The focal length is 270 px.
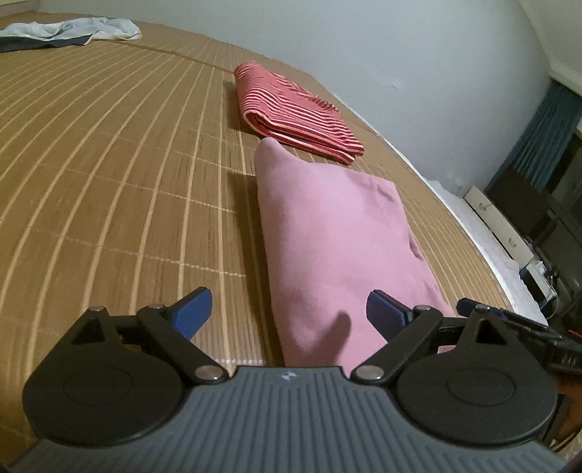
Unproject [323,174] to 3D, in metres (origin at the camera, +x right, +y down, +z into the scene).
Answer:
(0.030, -0.049, 0.238)

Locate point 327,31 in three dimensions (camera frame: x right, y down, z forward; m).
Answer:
(0.228, -1.215, 1.344)

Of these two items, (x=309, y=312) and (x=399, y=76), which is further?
(x=399, y=76)

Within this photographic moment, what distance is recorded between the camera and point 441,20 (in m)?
1.305

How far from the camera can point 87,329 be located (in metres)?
0.068

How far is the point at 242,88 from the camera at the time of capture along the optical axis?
0.413 meters

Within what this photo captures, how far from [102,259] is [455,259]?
474mm

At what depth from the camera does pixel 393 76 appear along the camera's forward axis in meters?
1.623

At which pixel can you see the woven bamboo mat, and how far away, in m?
[108,181], 0.184 m

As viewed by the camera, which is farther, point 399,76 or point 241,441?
point 399,76

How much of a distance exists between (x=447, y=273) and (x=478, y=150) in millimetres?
2714

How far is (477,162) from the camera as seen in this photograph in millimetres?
2371

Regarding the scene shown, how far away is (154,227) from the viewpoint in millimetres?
178

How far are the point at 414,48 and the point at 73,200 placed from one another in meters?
2.100

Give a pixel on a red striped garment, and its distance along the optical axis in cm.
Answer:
[294, 108], 42.4 cm

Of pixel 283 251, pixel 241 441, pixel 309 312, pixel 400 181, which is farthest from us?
pixel 400 181

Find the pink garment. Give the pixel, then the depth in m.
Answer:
[327, 233], 0.195 m

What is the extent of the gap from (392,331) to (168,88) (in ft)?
1.502

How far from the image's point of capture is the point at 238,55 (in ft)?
3.149

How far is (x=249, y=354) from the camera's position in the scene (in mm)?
146
